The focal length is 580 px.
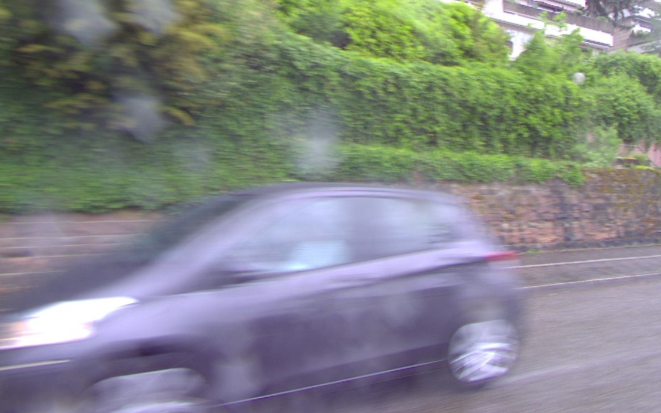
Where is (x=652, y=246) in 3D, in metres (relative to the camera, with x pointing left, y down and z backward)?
(-7.65, 0.89, -13.87)

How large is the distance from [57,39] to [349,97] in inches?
220

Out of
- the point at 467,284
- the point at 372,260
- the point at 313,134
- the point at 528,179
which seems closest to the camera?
the point at 372,260

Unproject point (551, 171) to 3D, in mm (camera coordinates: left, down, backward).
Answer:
(-5209, -815, -13705)

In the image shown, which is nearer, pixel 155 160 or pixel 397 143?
pixel 155 160

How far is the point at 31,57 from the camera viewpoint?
329 inches

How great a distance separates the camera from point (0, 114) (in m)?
8.11

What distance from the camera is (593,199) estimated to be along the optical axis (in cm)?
1450

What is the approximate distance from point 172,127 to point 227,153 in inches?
39.0

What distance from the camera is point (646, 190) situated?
15.7m

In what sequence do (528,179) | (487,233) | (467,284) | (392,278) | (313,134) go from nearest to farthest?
(392,278), (467,284), (487,233), (313,134), (528,179)

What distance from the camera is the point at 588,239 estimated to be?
14023 millimetres

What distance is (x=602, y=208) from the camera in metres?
14.6

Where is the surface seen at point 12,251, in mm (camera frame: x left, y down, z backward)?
(4265, 583, -7703)

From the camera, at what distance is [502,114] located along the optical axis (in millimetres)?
13646

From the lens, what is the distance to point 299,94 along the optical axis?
35.2 ft

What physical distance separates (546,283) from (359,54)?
8812 mm

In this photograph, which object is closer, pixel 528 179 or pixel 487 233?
pixel 487 233

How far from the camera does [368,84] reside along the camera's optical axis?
11.5m

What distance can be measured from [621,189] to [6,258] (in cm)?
1407

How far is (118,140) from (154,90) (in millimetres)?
1014

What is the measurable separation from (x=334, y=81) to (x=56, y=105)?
16.6 ft

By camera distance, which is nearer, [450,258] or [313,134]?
[450,258]
